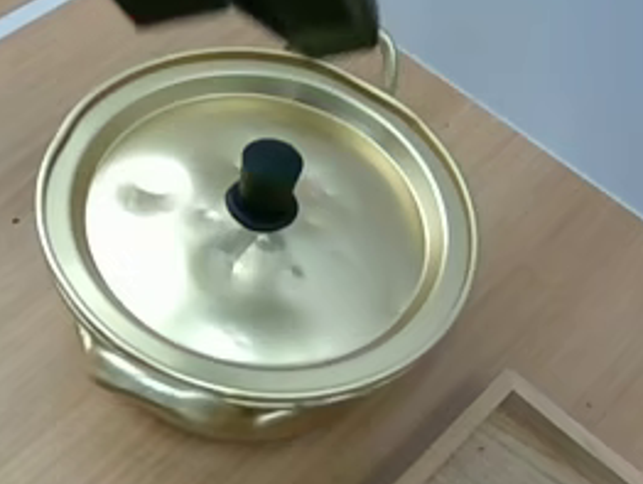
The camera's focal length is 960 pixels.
(1) Let me know whether point (639,67) is farther from the camera than 300 mm.
Solution: yes
(2) Point (55,168) is it farther from camera than point (420,40)?
Solution: no
(3) Is point (477,65) in excess of 300 mm from the lens?
Solution: yes
(4) So how far away from us is point (246,472) in this picture? Use mm.
Solution: 380 mm
